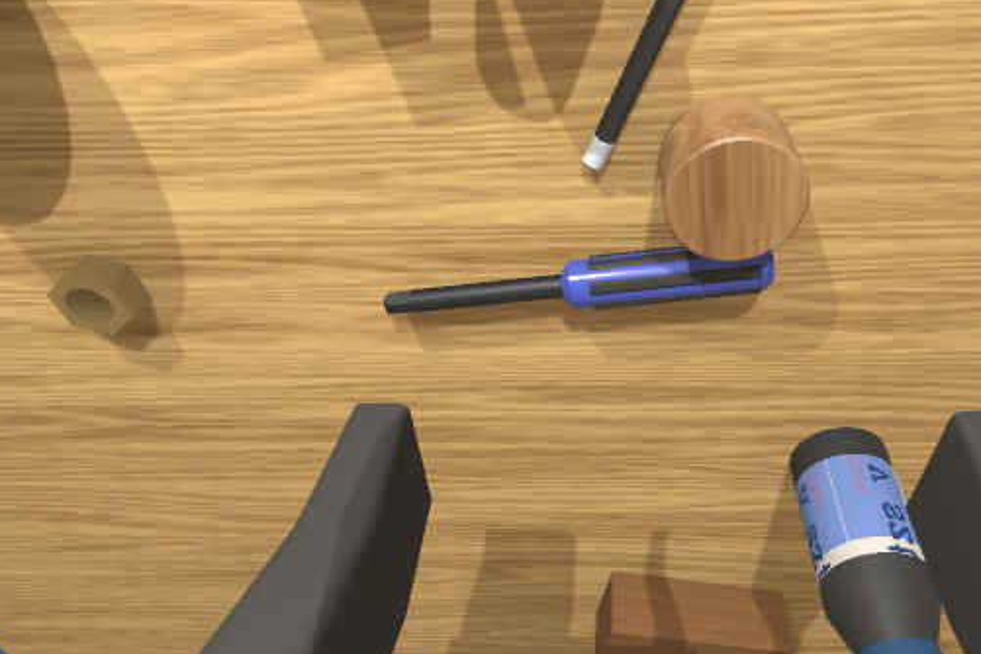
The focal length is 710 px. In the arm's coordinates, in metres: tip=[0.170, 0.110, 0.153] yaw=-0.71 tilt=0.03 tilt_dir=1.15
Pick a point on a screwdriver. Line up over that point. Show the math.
Screwdriver: pixel (606, 282)
Where the gripper would land: (639, 49)
Gap right in the picture ≈ -0.008 m
Gap up in the picture ≈ -0.078 m
Picture right, in the arm's axes = (cos(yaw), sin(yaw)) = (cos(-0.71), sin(-0.71)) = (0.758, -0.652)
Picture up, in the arm's axes = (-sin(yaw), cos(yaw)) = (0.652, 0.758)
Move = gap right × picture right + gap up × picture up = -0.008 × (0.758, -0.652) + (-0.078) × (0.652, 0.758) = (-0.057, -0.054) m
Target = tip + move = (0.170, 0.110) + (-0.057, -0.054) = (0.113, 0.056) m
Length of the move = √((-0.057)² + (-0.054)²) = 0.079 m
Lined up already (within 0.02 m)? 0.079 ≥ 0.02, so no
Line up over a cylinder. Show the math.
Cylinder: pixel (731, 179)
Where the gripper would land: (639, 49)
Gap right in the picture ≈ 0.028 m
Gap up in the picture ≈ -0.029 m
Picture right, in the arm's axes = (cos(yaw), sin(yaw)) = (cos(-0.71), sin(-0.71)) = (0.758, -0.652)
Picture up, in the arm's axes = (-sin(yaw), cos(yaw)) = (0.652, 0.758)
Move = gap right × picture right + gap up × picture up = 0.028 × (0.758, -0.652) + (-0.029) × (0.652, 0.758) = (0.002, -0.040) m
Target = tip + move = (0.170, 0.110) + (0.002, -0.040) = (0.172, 0.070) m
Length of the move = √(0.002² + (-0.040)²) = 0.040 m
Lined up already (within 0.02 m)? 0.040 ≥ 0.02, so no
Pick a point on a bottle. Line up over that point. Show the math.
Bottle: pixel (872, 568)
Where the gripper would land: (639, 49)
Gap right in the picture ≈ 0.094 m
Gap up in the picture ≈ -0.171 m
Picture right, in the arm's axes = (cos(yaw), sin(yaw)) = (cos(-0.71), sin(-0.71)) = (0.758, -0.652)
Picture up, in the arm's axes = (-sin(yaw), cos(yaw)) = (0.652, 0.758)
Move = gap right × picture right + gap up × picture up = 0.094 × (0.758, -0.652) + (-0.171) × (0.652, 0.758) = (-0.040, -0.191) m
Target = tip + move = (0.170, 0.110) + (-0.040, -0.191) = (0.130, -0.081) m
Length of the move = √((-0.040)² + (-0.191)²) = 0.195 m
Lined up already (within 0.02 m)? 0.195 ≥ 0.02, so no
